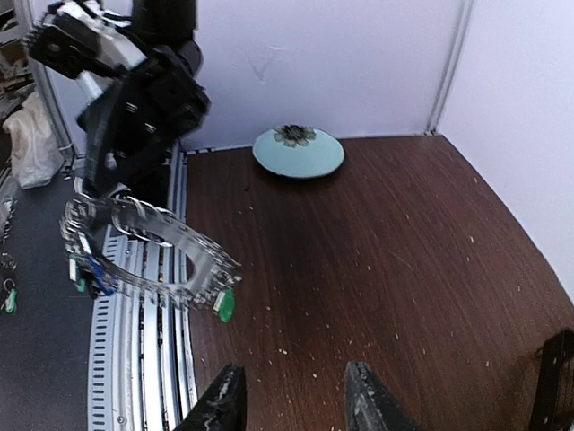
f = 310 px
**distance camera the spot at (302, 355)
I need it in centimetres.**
37.5 centimetres

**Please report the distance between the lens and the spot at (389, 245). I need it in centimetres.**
50.9 centimetres

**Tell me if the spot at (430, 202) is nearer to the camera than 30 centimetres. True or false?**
False

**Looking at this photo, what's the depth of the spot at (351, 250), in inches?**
19.7 inches

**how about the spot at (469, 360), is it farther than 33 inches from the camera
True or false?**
False

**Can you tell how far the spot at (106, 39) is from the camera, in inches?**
6.3 inches

